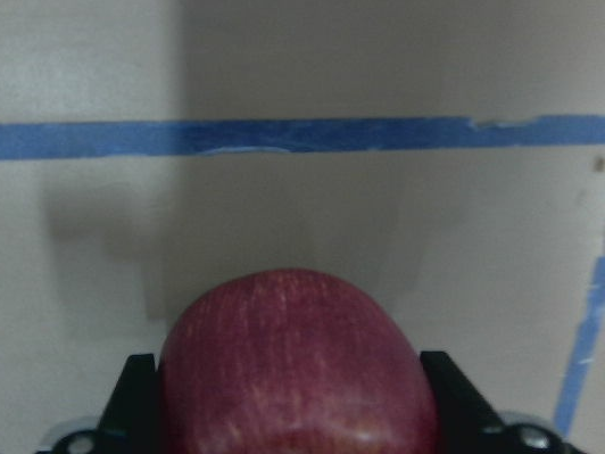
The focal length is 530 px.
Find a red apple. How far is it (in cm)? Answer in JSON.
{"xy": [284, 362], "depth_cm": 12.1}
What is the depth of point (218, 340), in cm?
13.0
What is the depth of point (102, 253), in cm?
15.3
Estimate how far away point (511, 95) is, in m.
0.159
